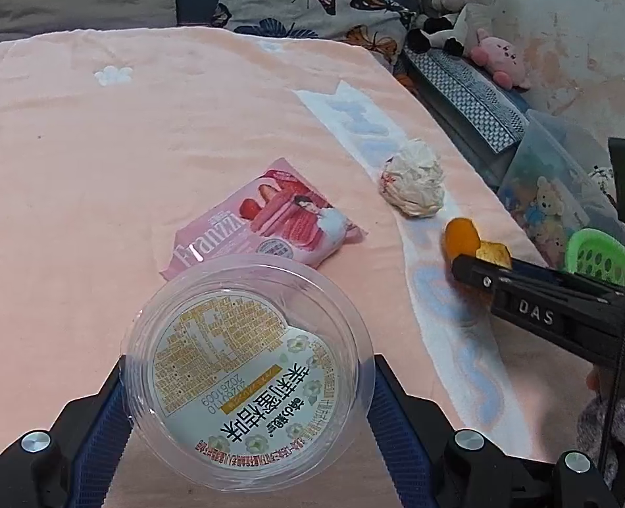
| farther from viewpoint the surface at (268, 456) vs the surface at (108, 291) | The surface at (108, 291) |
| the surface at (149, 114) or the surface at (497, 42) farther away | The surface at (497, 42) |
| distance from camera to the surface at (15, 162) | 23 centimetres |
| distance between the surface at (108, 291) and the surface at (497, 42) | 129 centimetres |
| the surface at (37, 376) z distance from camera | 15 centimetres |
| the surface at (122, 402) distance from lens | 9 centimetres |
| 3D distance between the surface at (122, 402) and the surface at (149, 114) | 28 centimetres |
